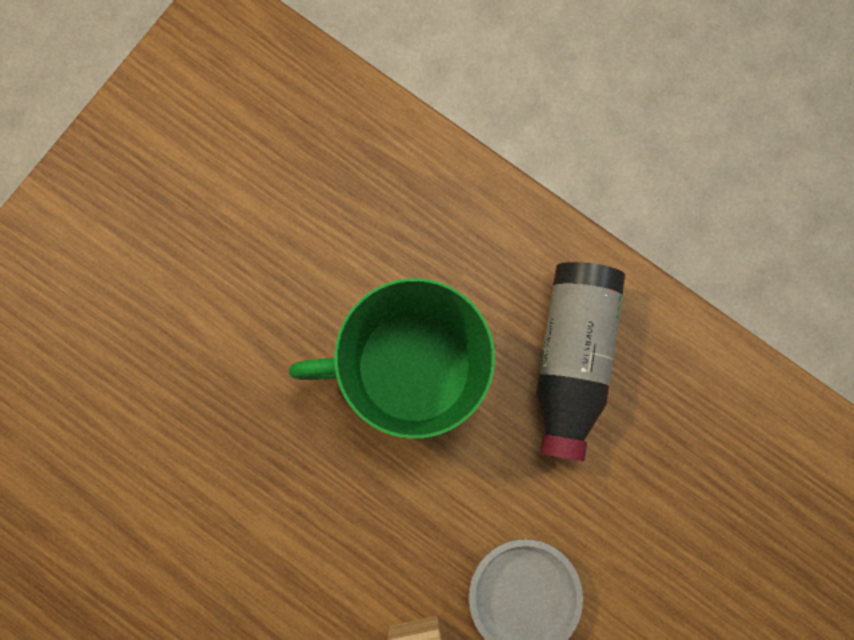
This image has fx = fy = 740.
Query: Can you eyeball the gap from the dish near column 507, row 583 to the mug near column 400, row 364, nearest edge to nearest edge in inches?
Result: 3.6 in
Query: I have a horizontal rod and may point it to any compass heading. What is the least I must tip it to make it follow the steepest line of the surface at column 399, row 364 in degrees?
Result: 0 degrees
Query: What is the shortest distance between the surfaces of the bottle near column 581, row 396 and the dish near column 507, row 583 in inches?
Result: 2.3 in
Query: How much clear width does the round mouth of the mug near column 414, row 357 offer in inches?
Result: 3.6 in
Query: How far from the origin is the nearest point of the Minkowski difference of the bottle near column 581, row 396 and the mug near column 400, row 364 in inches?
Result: 1.6 in
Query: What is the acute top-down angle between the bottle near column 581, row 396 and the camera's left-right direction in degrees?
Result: 80 degrees
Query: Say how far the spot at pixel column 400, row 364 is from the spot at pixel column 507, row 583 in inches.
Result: 6.6 in
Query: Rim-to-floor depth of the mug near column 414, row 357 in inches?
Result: 3.6 in
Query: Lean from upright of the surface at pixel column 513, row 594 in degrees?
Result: 90 degrees
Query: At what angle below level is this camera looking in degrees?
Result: 83 degrees
